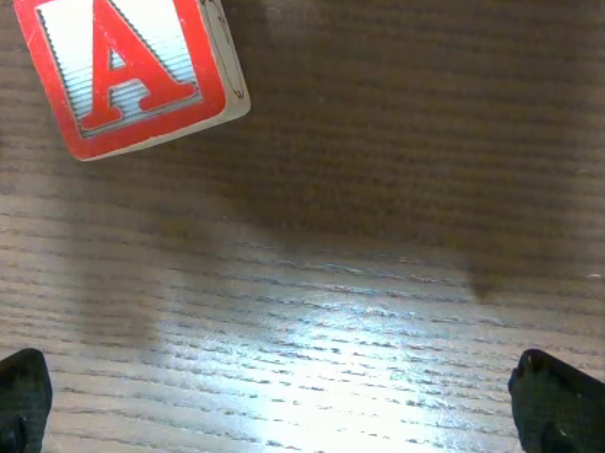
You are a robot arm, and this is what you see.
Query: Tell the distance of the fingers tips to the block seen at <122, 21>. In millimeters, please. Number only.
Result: 72
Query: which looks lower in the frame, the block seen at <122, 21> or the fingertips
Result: the fingertips
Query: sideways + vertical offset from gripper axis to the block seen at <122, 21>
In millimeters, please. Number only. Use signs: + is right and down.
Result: [-24, -66]
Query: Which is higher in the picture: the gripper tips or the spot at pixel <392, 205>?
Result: the spot at pixel <392, 205>
